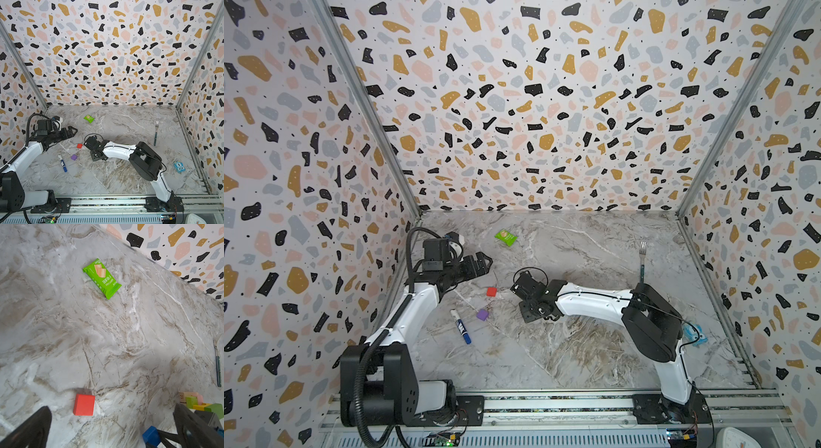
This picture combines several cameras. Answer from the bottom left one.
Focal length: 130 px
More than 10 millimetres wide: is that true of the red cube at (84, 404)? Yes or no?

Yes.

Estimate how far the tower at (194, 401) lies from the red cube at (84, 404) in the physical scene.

302 millimetres.

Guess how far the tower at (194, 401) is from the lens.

340 millimetres.

